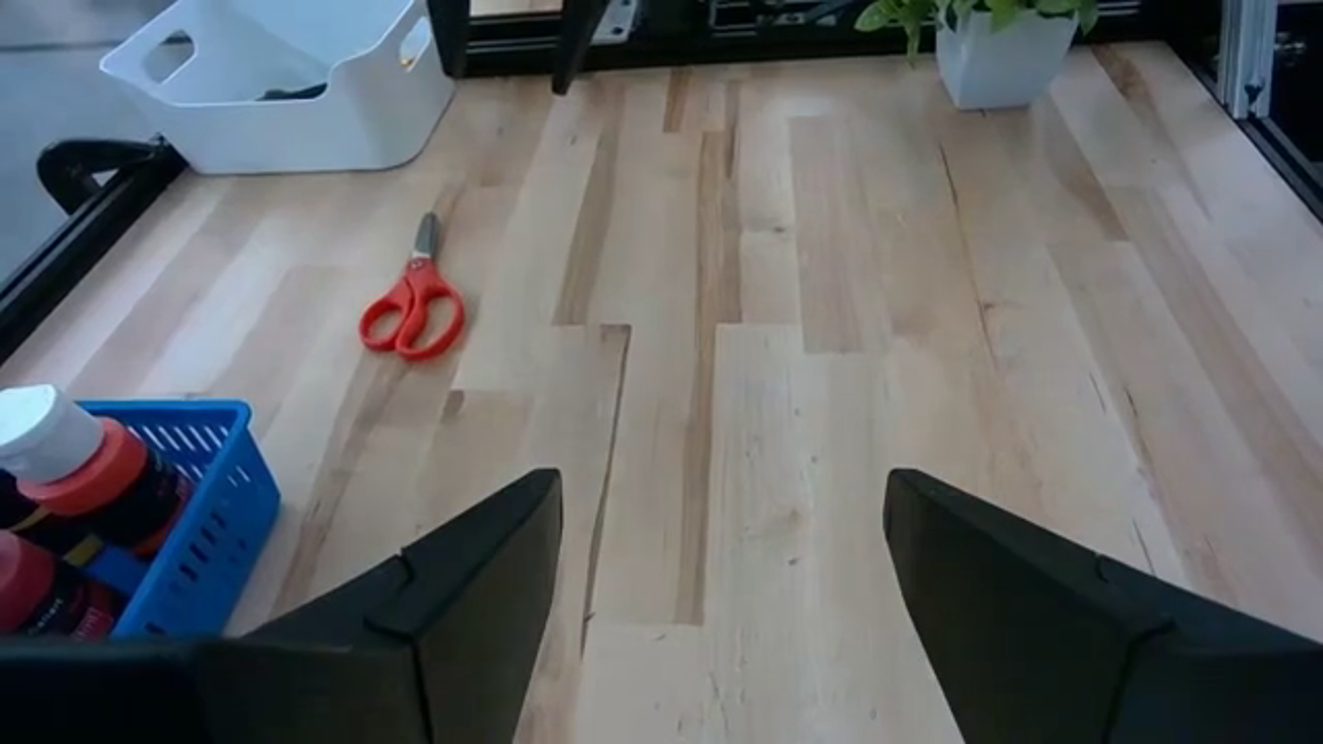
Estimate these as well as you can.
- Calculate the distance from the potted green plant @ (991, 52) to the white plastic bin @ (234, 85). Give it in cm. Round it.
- Approximately 56 cm
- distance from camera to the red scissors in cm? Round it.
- Approximately 38 cm
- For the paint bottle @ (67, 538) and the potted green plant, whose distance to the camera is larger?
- The potted green plant
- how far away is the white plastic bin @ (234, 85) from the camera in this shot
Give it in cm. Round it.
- Approximately 53 cm
